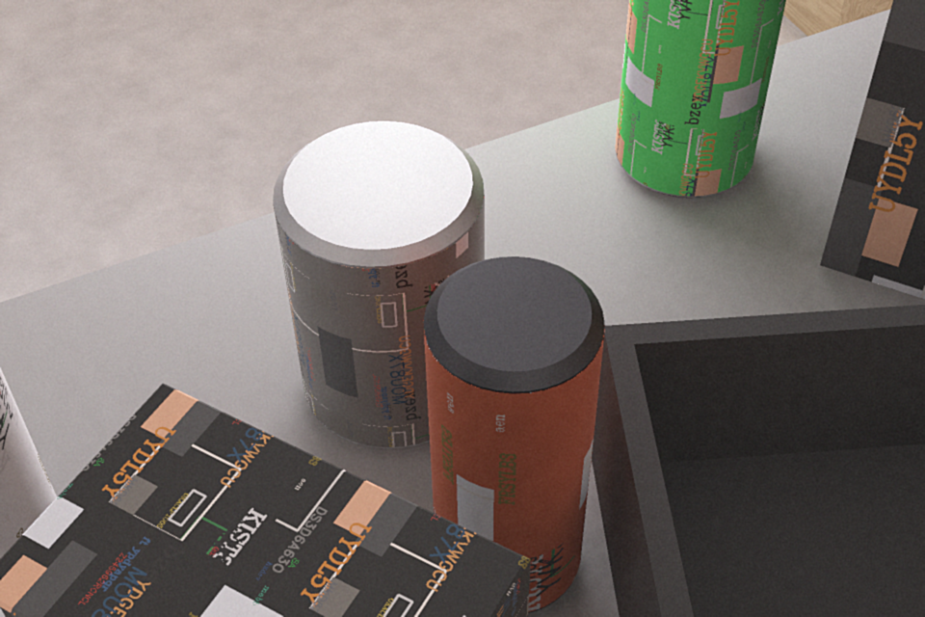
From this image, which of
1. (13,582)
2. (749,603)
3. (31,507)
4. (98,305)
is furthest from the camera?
(98,305)

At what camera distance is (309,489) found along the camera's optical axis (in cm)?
28.3

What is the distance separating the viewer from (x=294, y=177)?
0.450m

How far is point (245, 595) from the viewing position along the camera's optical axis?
0.871 feet

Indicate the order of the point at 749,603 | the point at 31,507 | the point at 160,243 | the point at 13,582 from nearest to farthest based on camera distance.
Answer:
the point at 13,582, the point at 31,507, the point at 749,603, the point at 160,243

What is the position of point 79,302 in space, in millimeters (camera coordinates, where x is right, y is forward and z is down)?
(-167, 561, -3)

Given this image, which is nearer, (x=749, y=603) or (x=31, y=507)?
(x=31, y=507)

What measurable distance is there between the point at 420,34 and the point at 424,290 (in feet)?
6.116

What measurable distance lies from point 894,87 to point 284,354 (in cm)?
26.6

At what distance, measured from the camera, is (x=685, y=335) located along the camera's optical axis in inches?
17.50

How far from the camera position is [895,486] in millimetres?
488

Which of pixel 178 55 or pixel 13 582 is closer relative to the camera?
pixel 13 582

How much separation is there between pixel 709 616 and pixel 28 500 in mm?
233

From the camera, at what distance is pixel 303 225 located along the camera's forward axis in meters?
0.434

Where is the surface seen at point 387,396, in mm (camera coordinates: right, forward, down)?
(-28, 477, 33)

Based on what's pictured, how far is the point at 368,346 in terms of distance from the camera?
0.456 m

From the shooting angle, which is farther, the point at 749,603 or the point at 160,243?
the point at 160,243

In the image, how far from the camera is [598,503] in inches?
19.20

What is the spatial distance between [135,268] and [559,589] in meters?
0.248

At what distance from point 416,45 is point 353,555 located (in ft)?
6.606

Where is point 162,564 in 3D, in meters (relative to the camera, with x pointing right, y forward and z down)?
(-0.063, 0.271, 0.054)

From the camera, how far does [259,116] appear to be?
2097 millimetres

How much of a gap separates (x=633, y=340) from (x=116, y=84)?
187.1 cm
